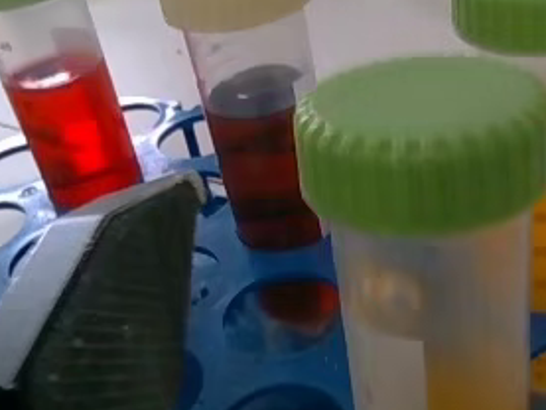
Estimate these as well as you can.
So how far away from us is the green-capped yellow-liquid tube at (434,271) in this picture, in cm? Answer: 9.9 cm
